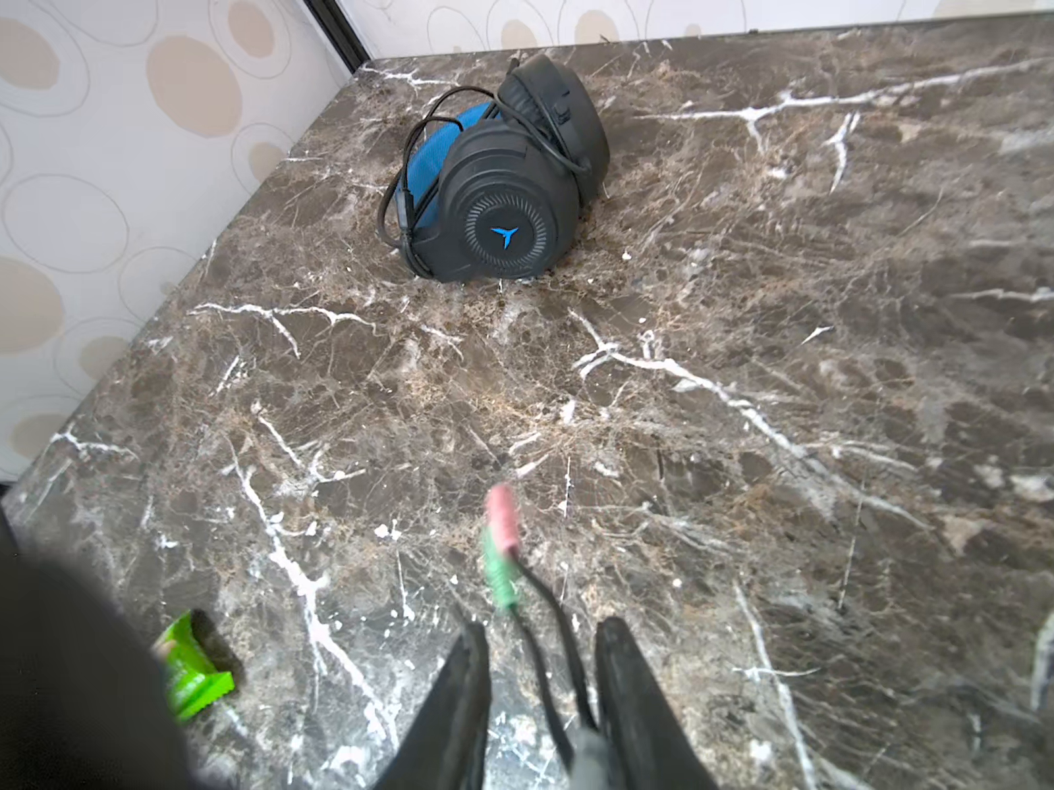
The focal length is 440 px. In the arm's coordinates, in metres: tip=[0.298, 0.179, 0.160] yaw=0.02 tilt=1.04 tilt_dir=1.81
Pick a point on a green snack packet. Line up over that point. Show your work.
Green snack packet: pixel (195, 684)
Spot straight below the gripper: (646, 656)
Gap right in the picture ≈ -0.278 m
Gap up in the picture ≈ -0.012 m
Picture right, in the arm's axes = (cos(yaw), sin(yaw)) = (cos(0.02), sin(0.02)) = (1.000, 0.020)
Picture up, in the arm's axes = (-sin(yaw), cos(yaw)) = (-0.020, 1.000)
Move = gap right * picture right + gap up * picture up = -0.278 * (1.000, 0.020) + (-0.012) * (-0.020, 1.000) = (-0.278, -0.018) m
Target = tip + move = (0.298, 0.179) + (-0.278, -0.018) = (0.020, 0.161) m
Length of the move = sqrt((-0.278)^2 + (-0.018)^2) = 0.279 m
Lined up to begin with (within 0.02 m)? 0.279 >= 0.02, so no
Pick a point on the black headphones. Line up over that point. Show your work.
Black headphones: pixel (494, 187)
Spot straight below the gripper: (646, 656)
Gap right in the picture ≈ -0.053 m
Gap up in the picture ≈ 0.241 m
Picture right, in the arm's axes = (cos(yaw), sin(yaw)) = (cos(0.02), sin(0.02)) = (1.000, 0.020)
Picture up, in the arm's axes = (-sin(yaw), cos(yaw)) = (-0.020, 1.000)
Move = gap right * picture right + gap up * picture up = -0.053 * (1.000, 0.020) + 0.241 * (-0.020, 1.000) = (-0.058, 0.240) m
Target = tip + move = (0.298, 0.179) + (-0.058, 0.240) = (0.240, 0.419) m
Length of the move = sqrt((-0.058)^2 + 0.240^2) = 0.247 m
Lined up to begin with (within 0.02 m)? 0.247 >= 0.02, so no
